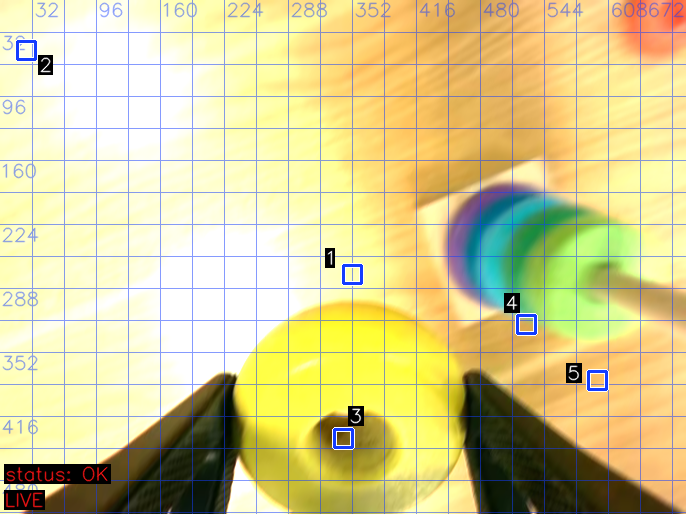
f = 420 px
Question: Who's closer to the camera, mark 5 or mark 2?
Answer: Mark 2 is closer to the camera.

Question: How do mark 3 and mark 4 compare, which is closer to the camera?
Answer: It's mark 3.

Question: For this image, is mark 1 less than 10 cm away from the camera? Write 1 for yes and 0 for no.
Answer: 0

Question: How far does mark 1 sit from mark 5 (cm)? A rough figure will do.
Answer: Estimated: 20 cm.

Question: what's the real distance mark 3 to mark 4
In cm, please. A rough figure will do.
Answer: Roughly 25 cm.

